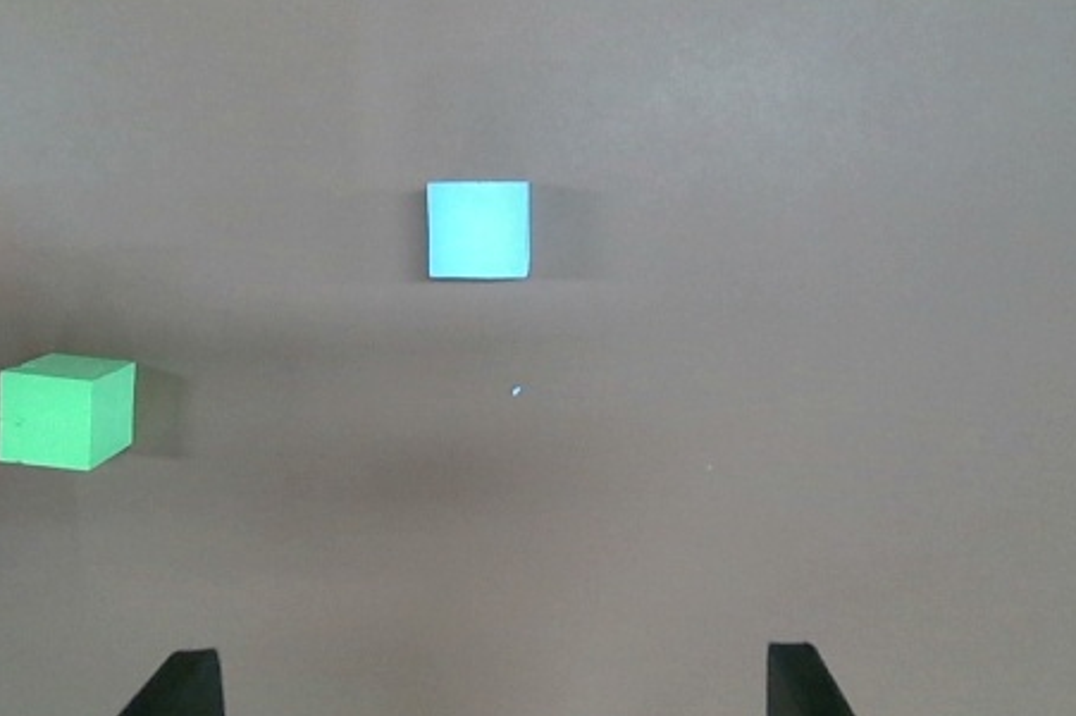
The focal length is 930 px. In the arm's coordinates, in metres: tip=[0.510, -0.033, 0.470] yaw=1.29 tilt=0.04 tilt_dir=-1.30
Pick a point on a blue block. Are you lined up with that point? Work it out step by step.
Blue block: at (480, 220)
Spot straight below the gripper: (555, 319)
Gap right in the picture ~ -0.044 m
Gap up in the picture ~ 0.069 m
Picture right, in the arm's axes = (cos(yaw), sin(yaw)) = (cos(1.29), sin(1.29)) = (0.277, 0.961)
Picture up, in the arm's axes = (-sin(yaw), cos(yaw)) = (-0.961, 0.277)
Move = gap right * picture right + gap up * picture up = -0.044 * (0.277, 0.961) + 0.069 * (-0.961, 0.277) = (-0.078, -0.023) m
Target = tip + move = (0.510, -0.033) + (-0.078, -0.023) = (0.432, -0.056) m
Length of the move = sqrt((-0.078)**2 + (-0.023)**2) = 0.081 m
Lined up (within 0.02 m)? 0.081 >= 0.02, so no
